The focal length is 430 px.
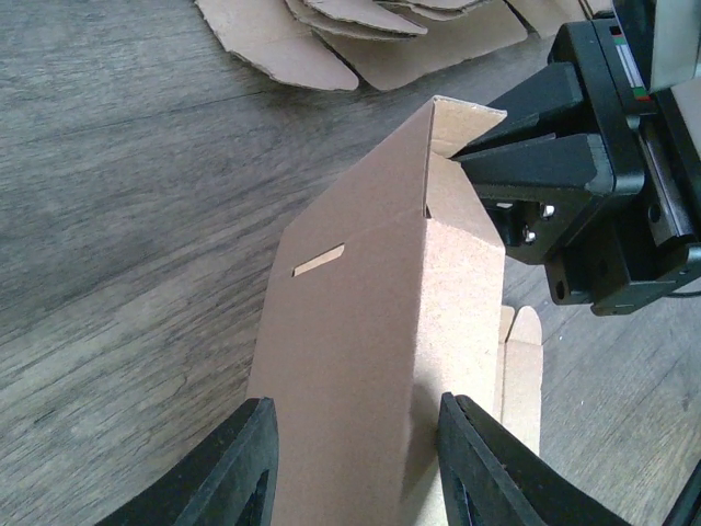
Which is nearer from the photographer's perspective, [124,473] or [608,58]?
[608,58]

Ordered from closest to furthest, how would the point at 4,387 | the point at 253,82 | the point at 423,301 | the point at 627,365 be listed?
1. the point at 423,301
2. the point at 4,387
3. the point at 253,82
4. the point at 627,365

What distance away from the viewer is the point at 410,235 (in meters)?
0.11

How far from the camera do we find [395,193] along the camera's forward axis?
0.406 ft

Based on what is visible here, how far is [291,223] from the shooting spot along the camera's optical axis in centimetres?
21.2

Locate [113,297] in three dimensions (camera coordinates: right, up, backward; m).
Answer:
(-0.105, -0.013, -0.186)

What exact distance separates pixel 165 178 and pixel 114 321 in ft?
0.23

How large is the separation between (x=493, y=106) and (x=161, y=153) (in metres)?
0.15

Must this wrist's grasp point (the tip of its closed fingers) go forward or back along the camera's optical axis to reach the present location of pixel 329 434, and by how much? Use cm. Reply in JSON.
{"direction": "forward", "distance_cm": 2.5}

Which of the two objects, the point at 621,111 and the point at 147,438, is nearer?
the point at 621,111

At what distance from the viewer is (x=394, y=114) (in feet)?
0.90

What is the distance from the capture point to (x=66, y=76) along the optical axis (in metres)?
0.19

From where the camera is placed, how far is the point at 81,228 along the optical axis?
0.18 metres

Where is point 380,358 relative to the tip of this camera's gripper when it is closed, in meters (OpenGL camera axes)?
(0.006, 0.011, -0.013)

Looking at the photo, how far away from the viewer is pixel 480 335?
106 millimetres

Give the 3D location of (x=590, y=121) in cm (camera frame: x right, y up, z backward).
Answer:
(7.7, 4.7, -13.8)

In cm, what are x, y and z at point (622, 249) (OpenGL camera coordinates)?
(8.7, 0.6, -13.9)

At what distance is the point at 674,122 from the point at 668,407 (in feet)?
1.06

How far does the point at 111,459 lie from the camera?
0.575ft

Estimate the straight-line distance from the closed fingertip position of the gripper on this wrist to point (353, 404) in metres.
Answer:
0.02

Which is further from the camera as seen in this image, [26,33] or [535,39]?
[535,39]

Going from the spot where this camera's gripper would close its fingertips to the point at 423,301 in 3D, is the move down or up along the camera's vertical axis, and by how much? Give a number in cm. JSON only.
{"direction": "up", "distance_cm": 2.6}

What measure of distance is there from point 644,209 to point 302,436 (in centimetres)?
12.8

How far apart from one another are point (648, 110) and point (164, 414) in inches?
8.53

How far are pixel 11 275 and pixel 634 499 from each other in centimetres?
41.3

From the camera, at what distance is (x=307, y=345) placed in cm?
15.2

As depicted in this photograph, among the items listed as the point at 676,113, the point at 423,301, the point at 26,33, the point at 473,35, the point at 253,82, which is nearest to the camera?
the point at 423,301
